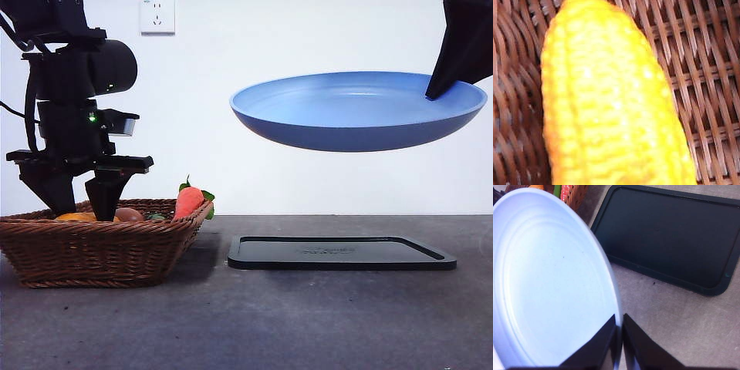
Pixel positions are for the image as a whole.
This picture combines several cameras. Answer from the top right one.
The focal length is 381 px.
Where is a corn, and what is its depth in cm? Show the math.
Pixel: (621, 167)
Opposite edges: (552, 169), (686, 147)
Size in the image = √((686 − 552)² + (169 − 147)²) = 136 px
Real size ≈ 4.2 cm
Depth = focal length × real size / size in the image = 381 × 4.2 / 136 = 11.8 cm
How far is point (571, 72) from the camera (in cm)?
11.5
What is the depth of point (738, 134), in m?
0.152
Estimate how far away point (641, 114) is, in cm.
11.3
